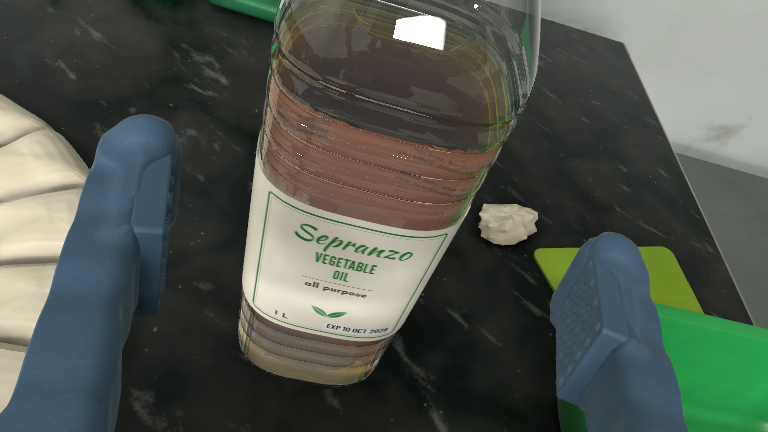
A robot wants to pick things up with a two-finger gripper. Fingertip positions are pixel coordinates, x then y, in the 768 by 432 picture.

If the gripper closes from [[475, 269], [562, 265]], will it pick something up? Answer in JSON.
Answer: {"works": false, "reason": "misses"}

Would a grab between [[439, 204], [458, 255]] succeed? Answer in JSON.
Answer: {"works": false, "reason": "misses"}

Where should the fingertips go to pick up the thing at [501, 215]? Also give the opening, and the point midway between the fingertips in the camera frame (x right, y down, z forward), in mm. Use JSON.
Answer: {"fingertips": [[491, 197], [528, 264]], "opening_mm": 62, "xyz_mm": [91, 10, 378]}

